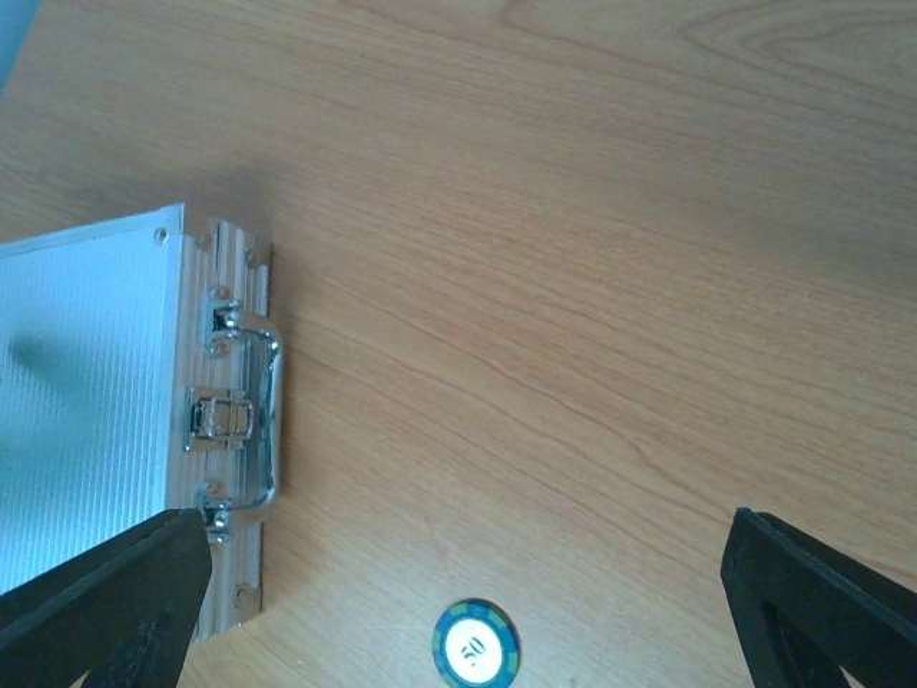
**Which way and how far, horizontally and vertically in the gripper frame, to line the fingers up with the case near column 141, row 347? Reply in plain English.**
To line the gripper up with the case near column 141, row 347 in its own frame, it should move 6.1 in left and 1.7 in down.

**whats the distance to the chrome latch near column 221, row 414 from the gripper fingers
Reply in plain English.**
The chrome latch near column 221, row 414 sits 7.9 in from the gripper's fingertips.

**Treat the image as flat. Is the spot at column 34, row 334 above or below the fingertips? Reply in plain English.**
The spot at column 34, row 334 appears above the fingertips in the image.

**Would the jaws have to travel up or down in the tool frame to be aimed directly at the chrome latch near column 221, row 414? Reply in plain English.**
To aim directly at the chrome latch near column 221, row 414, the end effector must shift, in its own frame, down.

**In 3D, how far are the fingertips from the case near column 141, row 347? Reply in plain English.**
The Euclidean distance from the gripper fingertips to the case near column 141, row 347 is 9.0 in.

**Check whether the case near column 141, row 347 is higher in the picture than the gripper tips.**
Yes.

